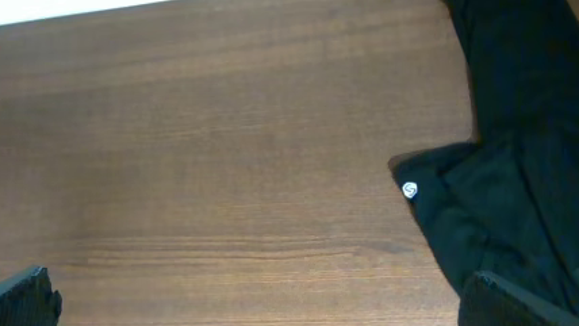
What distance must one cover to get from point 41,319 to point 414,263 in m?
0.494

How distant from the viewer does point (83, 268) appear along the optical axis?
0.564m

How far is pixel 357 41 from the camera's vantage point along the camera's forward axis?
63.6 cm

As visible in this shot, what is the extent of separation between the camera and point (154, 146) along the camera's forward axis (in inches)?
24.00

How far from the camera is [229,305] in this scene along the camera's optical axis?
536 mm

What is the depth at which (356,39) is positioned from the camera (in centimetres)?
63.7

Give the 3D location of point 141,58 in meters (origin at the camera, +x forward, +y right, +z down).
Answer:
(0.659, -0.231, -0.162)

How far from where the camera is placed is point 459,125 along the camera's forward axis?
584mm

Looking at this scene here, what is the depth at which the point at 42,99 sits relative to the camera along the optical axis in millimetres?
652

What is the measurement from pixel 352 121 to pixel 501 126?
0.598 ft

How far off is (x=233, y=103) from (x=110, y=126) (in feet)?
0.611

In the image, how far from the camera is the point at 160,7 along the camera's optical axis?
0.688 m

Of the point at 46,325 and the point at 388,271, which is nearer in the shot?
the point at 46,325

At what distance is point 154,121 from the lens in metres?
0.622

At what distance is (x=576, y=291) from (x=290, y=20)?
49.1 centimetres

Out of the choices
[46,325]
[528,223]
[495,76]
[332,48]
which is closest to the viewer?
[46,325]

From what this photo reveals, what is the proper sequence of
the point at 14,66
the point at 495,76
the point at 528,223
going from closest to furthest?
the point at 528,223
the point at 495,76
the point at 14,66

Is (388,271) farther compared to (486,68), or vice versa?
(486,68)

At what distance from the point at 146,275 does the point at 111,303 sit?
55 mm

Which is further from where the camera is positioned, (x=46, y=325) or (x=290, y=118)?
(x=290, y=118)

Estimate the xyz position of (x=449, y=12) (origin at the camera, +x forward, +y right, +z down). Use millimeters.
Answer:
(637, 231, -218)

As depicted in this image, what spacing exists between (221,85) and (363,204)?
10.29 inches

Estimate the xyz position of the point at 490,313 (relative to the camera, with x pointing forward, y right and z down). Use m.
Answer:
(0.090, 0.039, 0.029)
